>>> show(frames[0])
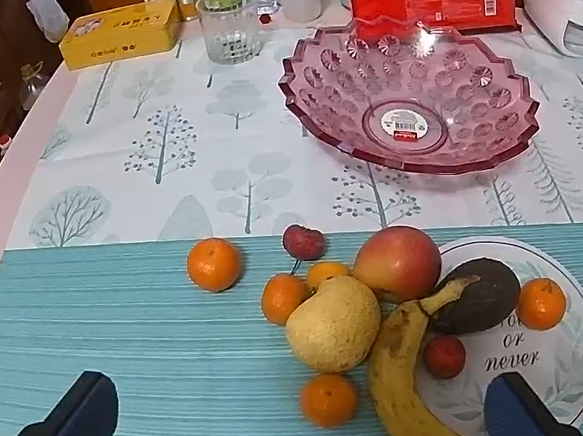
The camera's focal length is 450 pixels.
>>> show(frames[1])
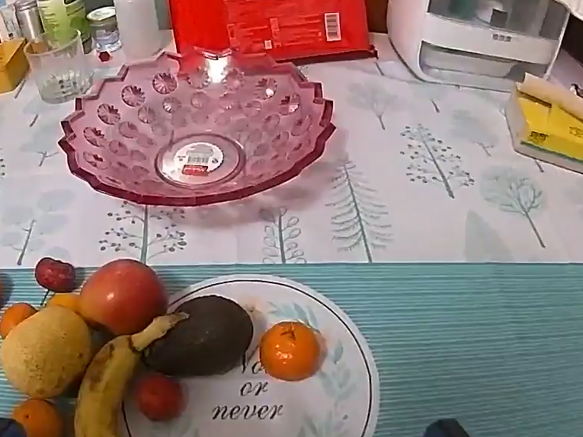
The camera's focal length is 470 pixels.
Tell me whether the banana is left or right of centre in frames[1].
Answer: Left
